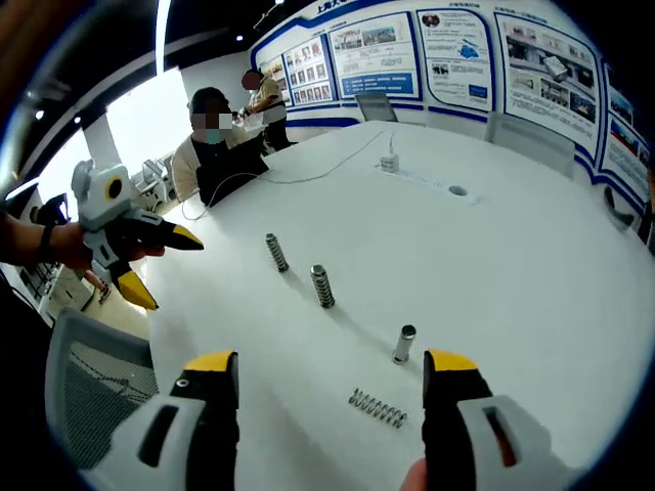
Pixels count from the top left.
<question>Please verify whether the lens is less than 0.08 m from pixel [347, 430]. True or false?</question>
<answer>false</answer>
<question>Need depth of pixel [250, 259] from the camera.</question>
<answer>Roughly 0.32 m.</answer>
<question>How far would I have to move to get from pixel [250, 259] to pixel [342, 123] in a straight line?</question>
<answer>Roughly 2.91 m in a straight line.</answer>
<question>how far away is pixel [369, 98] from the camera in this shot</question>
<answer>1.56 m or so.</answer>
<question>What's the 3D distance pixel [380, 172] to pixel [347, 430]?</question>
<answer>My estimate is 0.48 m.</answer>
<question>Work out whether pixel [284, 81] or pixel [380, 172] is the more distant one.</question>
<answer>Pixel [284, 81] is deeper.</answer>
